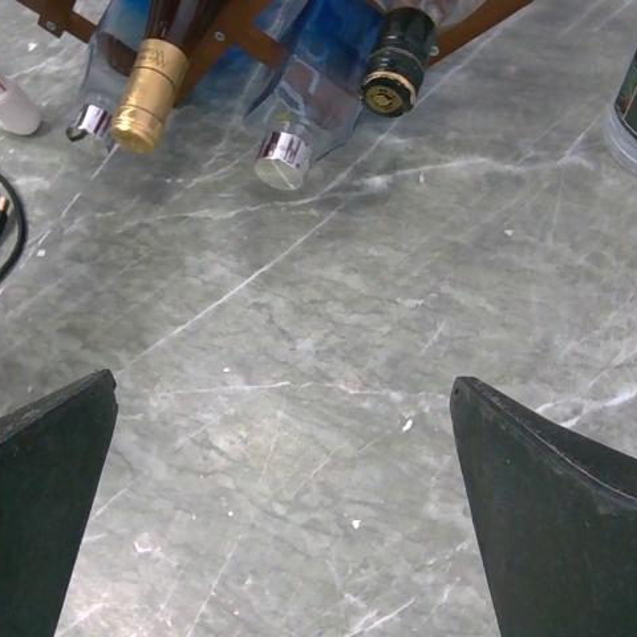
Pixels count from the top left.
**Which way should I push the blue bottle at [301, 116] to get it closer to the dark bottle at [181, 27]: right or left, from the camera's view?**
left

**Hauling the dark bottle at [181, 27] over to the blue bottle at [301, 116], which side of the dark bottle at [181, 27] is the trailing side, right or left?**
left

